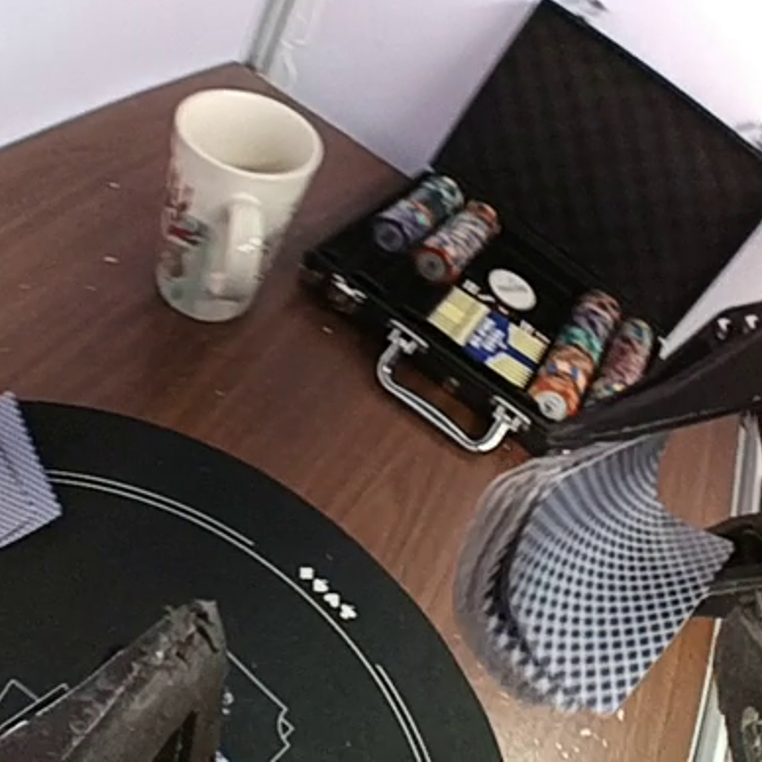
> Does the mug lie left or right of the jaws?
left
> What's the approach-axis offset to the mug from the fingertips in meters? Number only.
0.284
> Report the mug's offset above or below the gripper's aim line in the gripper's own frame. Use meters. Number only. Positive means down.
-0.005
